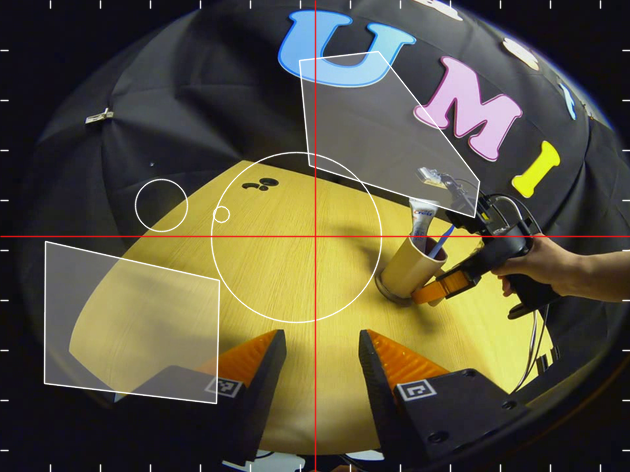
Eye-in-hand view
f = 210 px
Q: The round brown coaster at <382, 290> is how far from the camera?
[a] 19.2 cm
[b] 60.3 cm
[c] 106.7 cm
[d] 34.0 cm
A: d
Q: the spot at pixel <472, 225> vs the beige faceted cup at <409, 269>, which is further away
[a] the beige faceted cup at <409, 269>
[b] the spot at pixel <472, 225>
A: a
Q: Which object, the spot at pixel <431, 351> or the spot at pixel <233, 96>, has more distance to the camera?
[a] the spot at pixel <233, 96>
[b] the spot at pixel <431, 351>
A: a
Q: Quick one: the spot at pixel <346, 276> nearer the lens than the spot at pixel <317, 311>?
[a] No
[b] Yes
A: a
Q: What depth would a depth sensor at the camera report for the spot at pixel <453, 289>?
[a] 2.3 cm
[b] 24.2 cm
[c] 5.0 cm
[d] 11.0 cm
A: b
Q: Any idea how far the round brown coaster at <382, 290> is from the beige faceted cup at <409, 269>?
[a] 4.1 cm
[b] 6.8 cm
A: b
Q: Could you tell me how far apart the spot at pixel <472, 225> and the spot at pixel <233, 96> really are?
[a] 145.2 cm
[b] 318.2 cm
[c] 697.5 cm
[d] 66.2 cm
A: d
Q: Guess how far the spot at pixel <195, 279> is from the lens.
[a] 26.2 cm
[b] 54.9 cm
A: a
